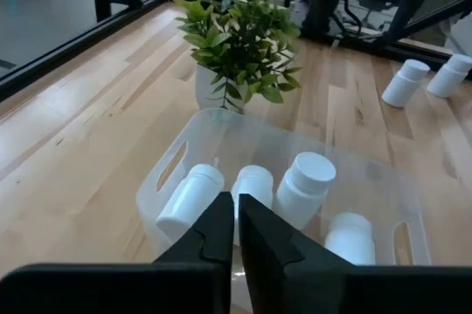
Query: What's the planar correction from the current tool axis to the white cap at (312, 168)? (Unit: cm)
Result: Shift 7.6 cm right and 3.6 cm down.
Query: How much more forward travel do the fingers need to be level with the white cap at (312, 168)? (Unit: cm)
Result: Something like 13.2 cm.
